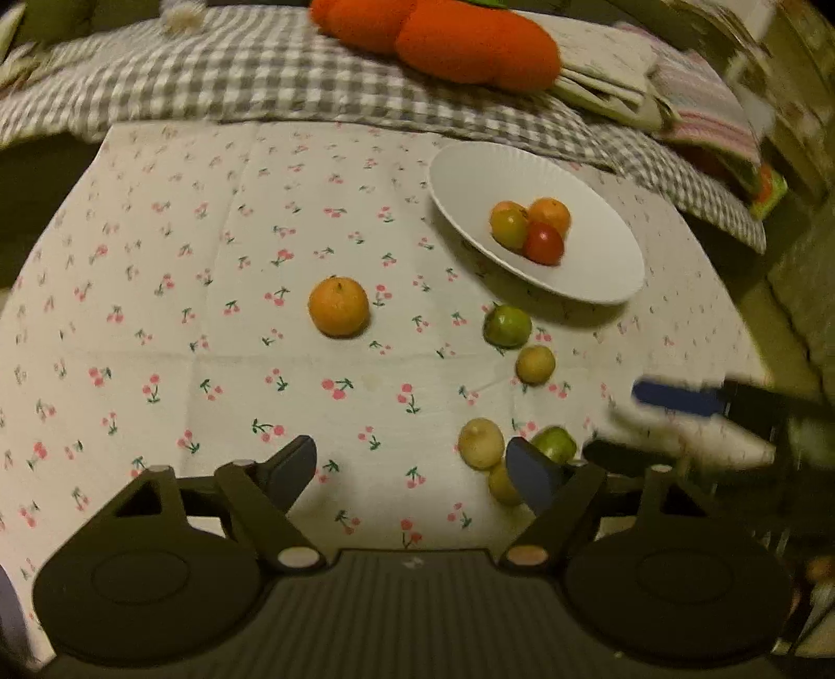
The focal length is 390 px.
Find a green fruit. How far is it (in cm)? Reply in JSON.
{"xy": [507, 325], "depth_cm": 24.9}
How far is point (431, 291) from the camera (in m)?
0.27
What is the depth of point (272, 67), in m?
0.33
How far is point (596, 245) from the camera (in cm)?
33.7
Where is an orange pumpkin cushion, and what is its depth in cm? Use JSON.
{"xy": [449, 38], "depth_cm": 33.0}
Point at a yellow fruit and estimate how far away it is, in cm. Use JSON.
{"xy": [534, 364], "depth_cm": 24.0}
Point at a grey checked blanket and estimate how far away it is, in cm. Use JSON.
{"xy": [235, 72], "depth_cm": 31.7}
